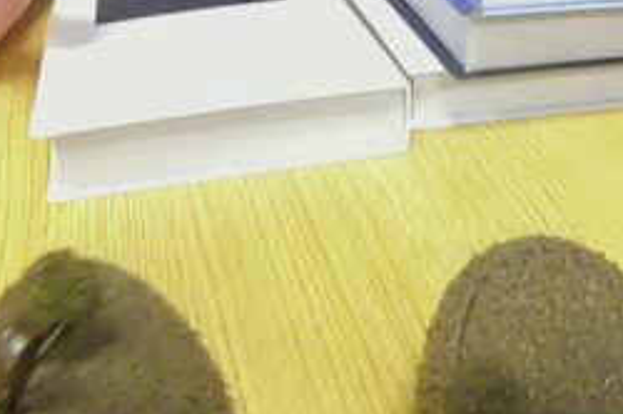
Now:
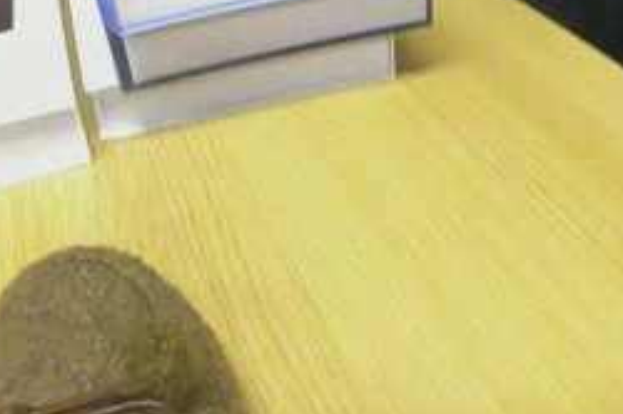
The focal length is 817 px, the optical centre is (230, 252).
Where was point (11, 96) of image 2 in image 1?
[314, 69]
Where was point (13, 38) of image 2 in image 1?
[292, 8]
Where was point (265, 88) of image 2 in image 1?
[579, 94]
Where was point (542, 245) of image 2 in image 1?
out of view
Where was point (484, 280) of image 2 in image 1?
out of view
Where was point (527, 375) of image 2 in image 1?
out of view
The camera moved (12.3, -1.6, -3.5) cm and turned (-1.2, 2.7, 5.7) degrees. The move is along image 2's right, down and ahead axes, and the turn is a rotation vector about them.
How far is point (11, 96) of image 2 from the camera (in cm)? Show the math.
In image 1: (314, 69)
Lens distortion: too large to triangulate
Estimated depth ~ 38.9 cm
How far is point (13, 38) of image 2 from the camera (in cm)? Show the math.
In image 1: (292, 8)
Lens distortion: too large to triangulate
Estimated depth ~ 45.0 cm
